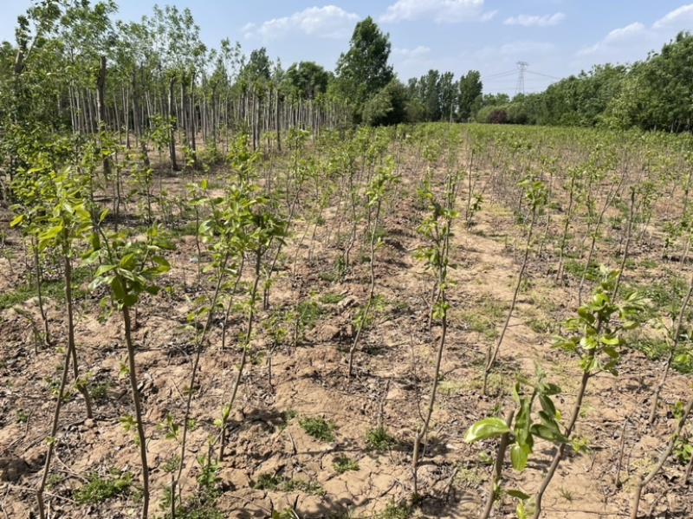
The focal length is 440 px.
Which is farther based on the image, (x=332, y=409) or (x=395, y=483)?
(x=332, y=409)

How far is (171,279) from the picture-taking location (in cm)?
621

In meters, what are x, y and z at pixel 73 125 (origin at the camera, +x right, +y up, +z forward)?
(-9.44, 4.64, 15.06)

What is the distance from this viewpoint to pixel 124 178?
12148 mm

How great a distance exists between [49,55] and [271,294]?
872cm

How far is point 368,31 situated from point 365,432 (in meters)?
40.3

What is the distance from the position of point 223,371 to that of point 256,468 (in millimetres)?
1261

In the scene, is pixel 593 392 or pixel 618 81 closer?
pixel 593 392

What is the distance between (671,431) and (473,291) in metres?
3.05

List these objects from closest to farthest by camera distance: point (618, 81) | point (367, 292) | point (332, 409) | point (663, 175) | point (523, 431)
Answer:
point (523, 431)
point (332, 409)
point (367, 292)
point (663, 175)
point (618, 81)

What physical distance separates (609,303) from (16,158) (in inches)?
411

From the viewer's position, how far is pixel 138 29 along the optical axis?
15.2 metres

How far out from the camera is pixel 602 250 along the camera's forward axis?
8.34 meters

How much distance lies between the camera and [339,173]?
8727 millimetres

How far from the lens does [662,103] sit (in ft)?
85.4

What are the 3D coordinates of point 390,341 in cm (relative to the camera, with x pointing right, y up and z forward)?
(51, -95, 504)

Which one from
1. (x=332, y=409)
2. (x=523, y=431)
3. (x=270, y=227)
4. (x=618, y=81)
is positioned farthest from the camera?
(x=618, y=81)

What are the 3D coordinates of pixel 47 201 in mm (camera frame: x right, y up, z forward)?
(-1711, 332, 2492)

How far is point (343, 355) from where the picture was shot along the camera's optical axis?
4.64 metres

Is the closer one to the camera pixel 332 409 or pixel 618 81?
pixel 332 409

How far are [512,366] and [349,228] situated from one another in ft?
16.7

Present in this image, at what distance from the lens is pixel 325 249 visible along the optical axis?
25.5 feet

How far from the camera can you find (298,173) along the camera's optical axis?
621cm
